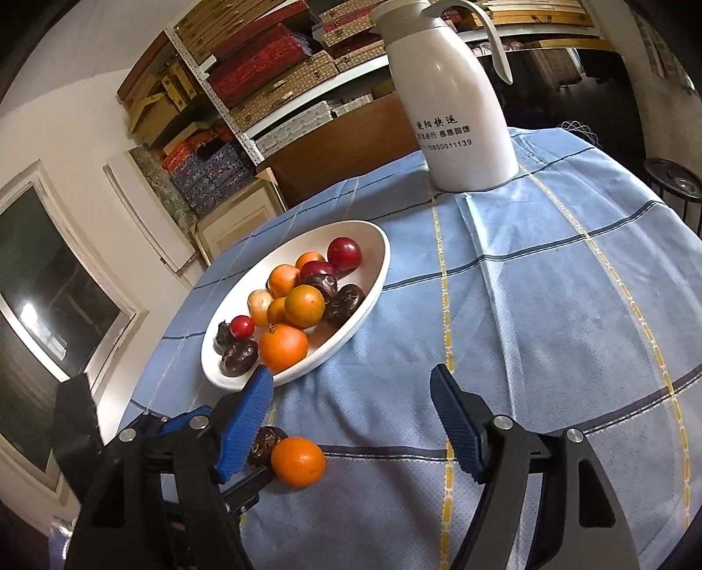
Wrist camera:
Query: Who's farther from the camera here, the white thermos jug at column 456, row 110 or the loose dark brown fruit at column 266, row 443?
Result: Farther: the white thermos jug
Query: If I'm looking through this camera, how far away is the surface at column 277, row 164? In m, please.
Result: Estimated at 1.125 m.
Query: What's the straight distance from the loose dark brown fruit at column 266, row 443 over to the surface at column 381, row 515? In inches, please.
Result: It's about 3.9 in.
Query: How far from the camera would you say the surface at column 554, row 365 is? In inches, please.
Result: I'd estimate 5.3 in.
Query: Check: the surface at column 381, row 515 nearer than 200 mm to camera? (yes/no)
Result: yes
